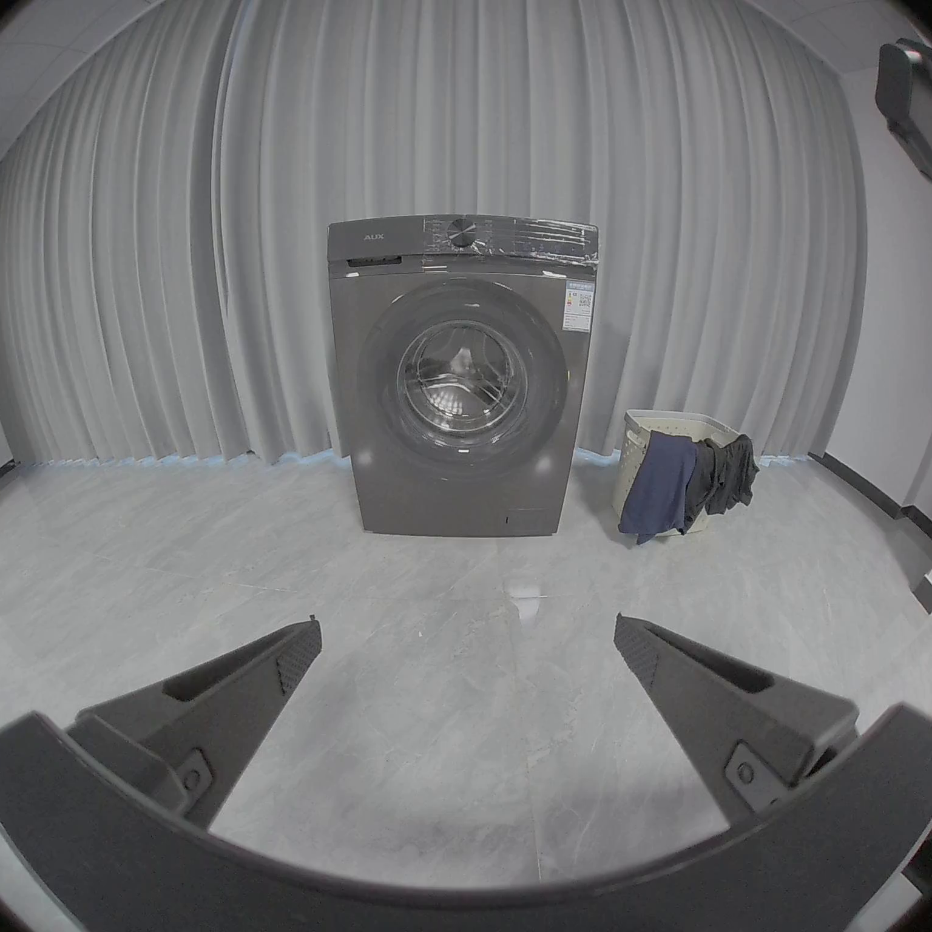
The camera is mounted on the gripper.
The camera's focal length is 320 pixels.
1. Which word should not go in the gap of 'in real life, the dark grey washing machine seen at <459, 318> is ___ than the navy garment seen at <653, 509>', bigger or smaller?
Smaller
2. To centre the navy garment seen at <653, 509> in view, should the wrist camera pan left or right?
Right
